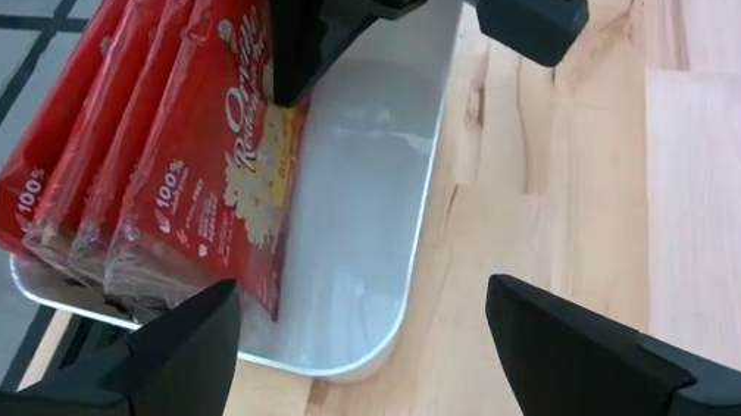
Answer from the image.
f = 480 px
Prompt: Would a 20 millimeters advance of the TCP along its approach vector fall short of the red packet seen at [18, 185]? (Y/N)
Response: Y

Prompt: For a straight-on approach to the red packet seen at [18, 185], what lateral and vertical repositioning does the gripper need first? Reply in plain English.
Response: Slide 98 millimeters to the left and 16 millimeters up.

